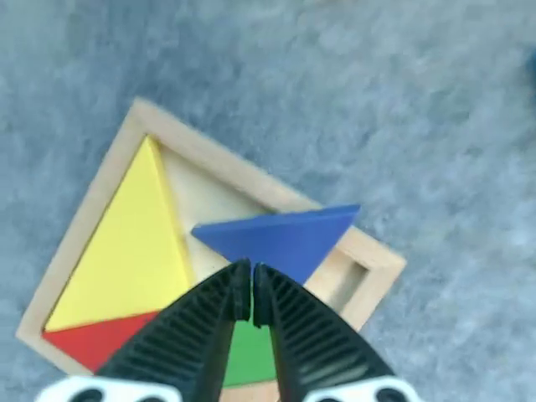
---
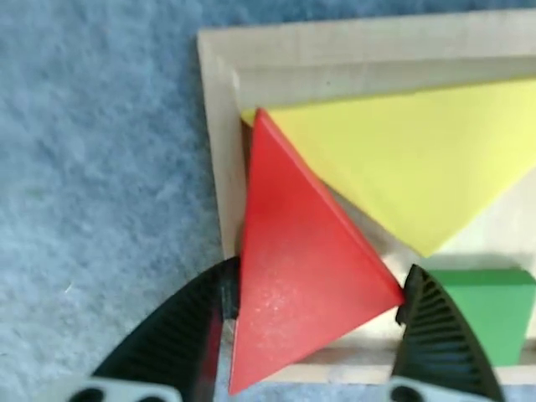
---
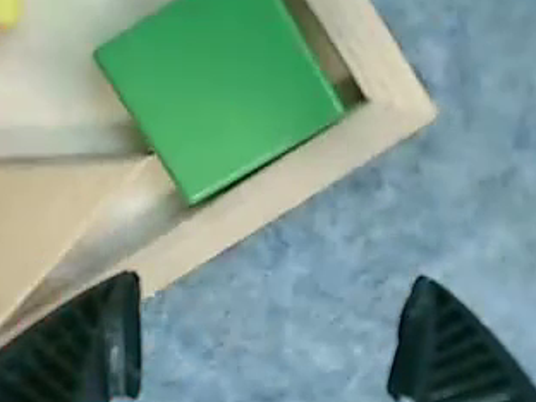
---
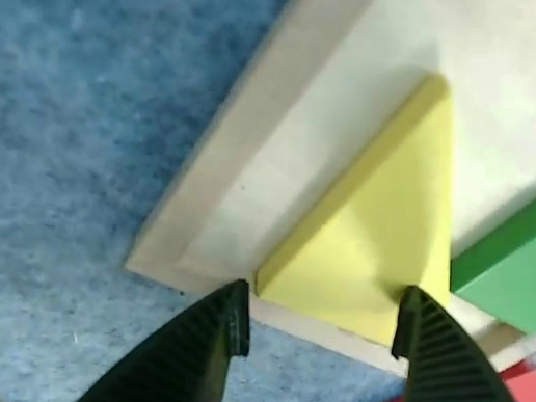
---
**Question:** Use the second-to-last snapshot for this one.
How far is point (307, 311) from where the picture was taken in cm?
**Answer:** 17.1 cm.

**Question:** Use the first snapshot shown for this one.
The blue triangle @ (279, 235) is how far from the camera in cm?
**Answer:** 14.1 cm.

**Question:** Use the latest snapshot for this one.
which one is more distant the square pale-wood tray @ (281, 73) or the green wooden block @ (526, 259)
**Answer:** The green wooden block.

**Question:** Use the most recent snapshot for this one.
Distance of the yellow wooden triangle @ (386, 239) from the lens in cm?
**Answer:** 11.1 cm.

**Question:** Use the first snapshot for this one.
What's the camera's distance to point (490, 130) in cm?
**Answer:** 13.7 cm.

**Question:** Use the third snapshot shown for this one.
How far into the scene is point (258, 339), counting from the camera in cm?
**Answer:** 17.2 cm.

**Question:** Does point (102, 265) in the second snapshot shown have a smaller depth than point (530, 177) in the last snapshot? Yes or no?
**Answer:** No.

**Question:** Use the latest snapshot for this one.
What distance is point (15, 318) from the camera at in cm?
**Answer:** 13.8 cm.

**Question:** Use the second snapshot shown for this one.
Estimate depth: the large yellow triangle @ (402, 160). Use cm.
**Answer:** 10.2 cm.

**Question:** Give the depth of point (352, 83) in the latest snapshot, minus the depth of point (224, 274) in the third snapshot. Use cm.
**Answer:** -7.7 cm.

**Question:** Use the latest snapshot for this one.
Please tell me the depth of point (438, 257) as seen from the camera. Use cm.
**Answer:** 11.6 cm.

